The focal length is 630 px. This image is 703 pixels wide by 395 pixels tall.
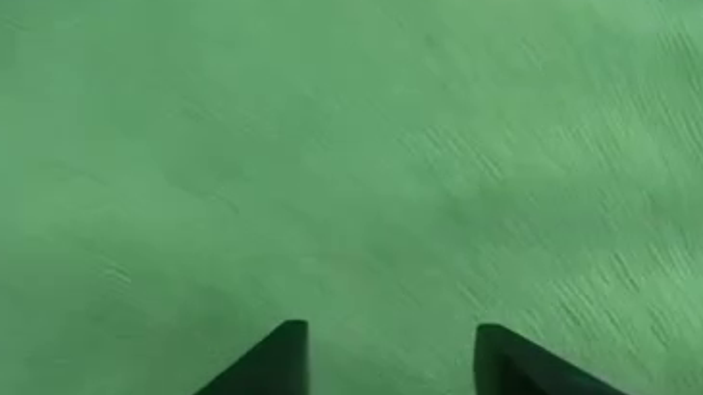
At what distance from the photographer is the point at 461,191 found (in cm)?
15.2

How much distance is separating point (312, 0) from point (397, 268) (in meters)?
0.07

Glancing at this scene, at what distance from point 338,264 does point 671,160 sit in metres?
0.10

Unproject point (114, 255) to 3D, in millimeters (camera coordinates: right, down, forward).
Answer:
(-49, 12, 127)

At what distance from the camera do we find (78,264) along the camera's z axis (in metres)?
0.12

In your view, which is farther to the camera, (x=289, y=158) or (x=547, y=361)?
(x=289, y=158)

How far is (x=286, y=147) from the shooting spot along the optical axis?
144 millimetres

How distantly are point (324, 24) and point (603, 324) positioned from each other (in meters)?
0.10

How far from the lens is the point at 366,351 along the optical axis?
13.5cm

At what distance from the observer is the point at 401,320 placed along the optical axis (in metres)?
0.14

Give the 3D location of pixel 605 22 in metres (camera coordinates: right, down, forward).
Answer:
(0.070, -0.048, 0.181)

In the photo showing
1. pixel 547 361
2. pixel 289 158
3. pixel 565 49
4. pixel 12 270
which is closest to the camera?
pixel 547 361

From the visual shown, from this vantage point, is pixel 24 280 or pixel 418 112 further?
pixel 418 112

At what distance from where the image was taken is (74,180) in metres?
0.13

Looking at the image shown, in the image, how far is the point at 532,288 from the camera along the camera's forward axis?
14.9 cm

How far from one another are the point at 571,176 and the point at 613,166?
13 millimetres

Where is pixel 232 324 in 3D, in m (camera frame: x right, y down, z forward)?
(-0.025, 0.027, 0.129)

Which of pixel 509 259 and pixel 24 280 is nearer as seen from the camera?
pixel 24 280

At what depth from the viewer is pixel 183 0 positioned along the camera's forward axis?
0.489 ft

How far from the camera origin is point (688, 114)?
178 millimetres

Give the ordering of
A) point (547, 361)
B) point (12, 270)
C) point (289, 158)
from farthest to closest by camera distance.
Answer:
point (289, 158), point (12, 270), point (547, 361)

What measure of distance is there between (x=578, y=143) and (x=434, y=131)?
0.131ft

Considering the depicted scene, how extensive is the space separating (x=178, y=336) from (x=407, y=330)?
5.0 centimetres
